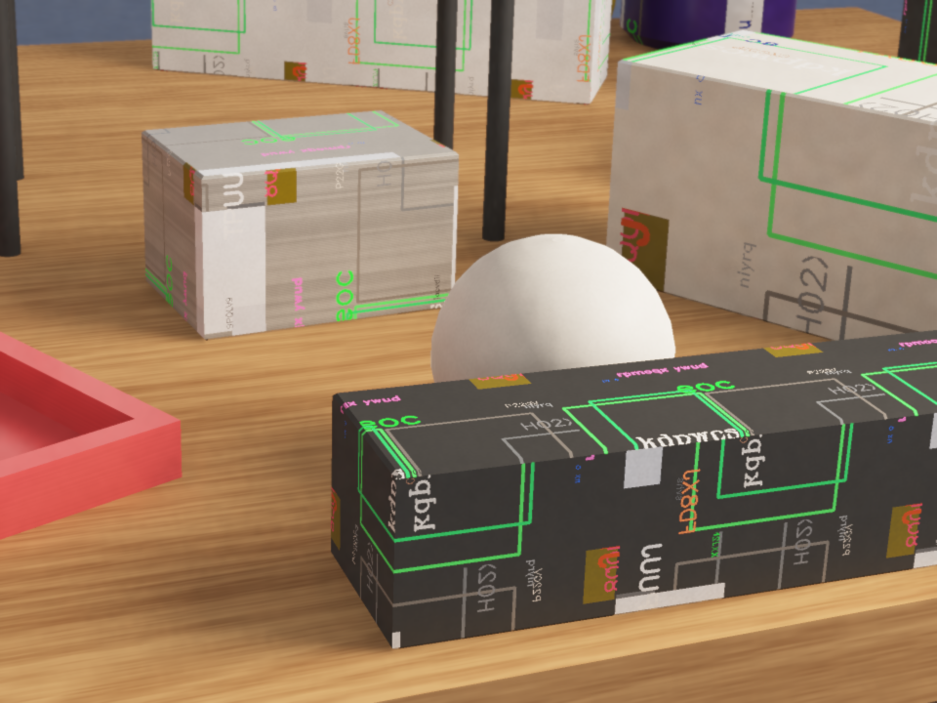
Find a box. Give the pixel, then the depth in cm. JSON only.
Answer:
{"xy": [298, 222], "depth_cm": 51.4}

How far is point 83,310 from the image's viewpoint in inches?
21.01

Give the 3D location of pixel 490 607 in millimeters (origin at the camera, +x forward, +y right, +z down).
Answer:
(365, 4, 50)

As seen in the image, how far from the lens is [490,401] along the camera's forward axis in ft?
1.253

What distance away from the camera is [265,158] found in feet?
1.693

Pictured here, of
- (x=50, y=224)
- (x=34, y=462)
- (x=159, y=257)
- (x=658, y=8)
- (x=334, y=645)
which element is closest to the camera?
(x=334, y=645)

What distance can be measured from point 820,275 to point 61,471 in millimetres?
230

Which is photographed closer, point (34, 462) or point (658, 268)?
point (34, 462)

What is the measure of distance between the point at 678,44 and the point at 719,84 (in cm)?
36.8

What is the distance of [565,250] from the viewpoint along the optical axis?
0.418m

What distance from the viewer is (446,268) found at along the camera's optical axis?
54.1 centimetres

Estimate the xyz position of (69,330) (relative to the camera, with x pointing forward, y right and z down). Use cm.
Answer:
(51.8, -11.1, -0.6)

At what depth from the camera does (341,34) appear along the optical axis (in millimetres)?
801

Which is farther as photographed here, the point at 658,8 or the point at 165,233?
the point at 658,8

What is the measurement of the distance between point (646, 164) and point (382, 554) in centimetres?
22.9

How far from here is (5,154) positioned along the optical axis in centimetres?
56.5

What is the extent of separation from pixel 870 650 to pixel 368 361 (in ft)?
0.557

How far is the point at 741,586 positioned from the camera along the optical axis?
385 mm
